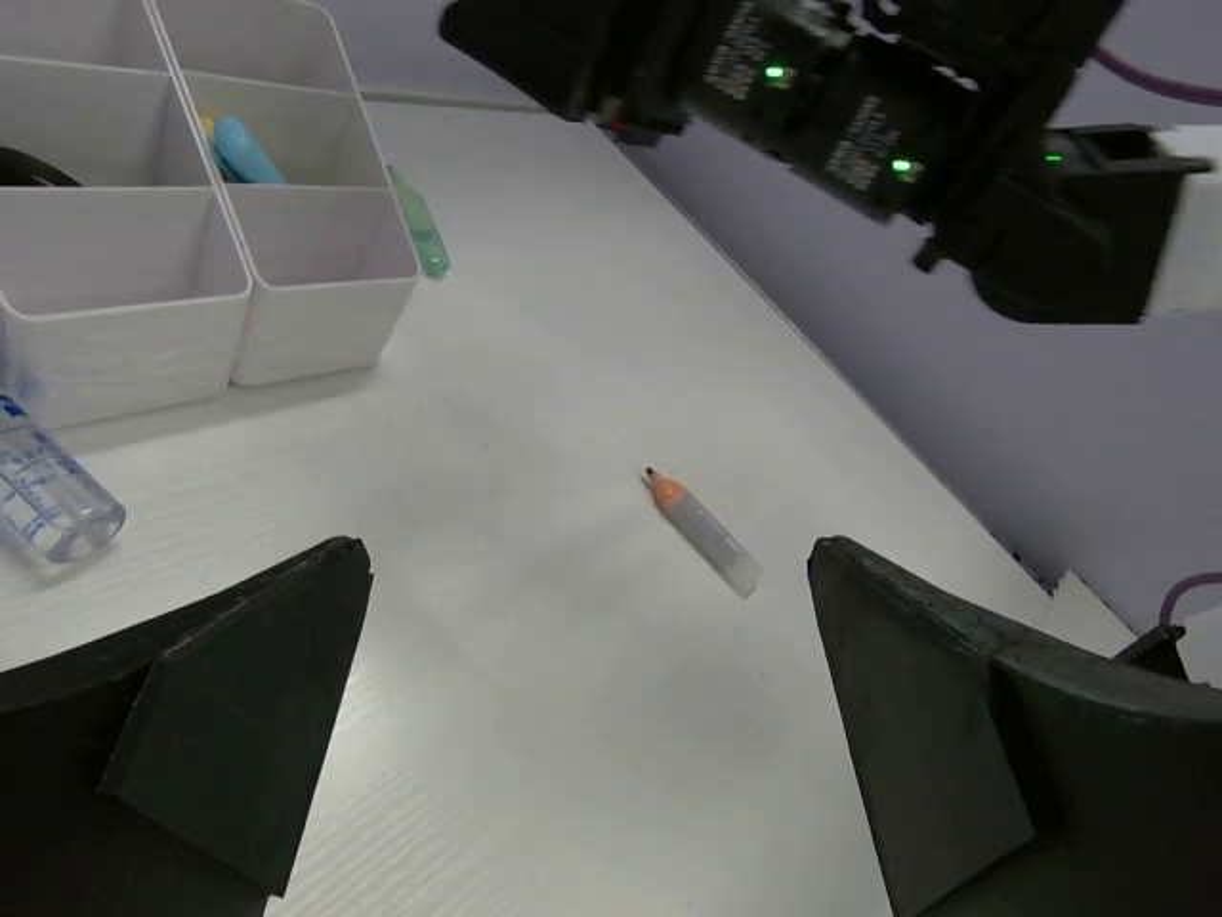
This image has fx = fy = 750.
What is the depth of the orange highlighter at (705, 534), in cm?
49.2
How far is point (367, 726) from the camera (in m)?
0.314
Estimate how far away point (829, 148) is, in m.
0.274
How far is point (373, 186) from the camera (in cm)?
41.0
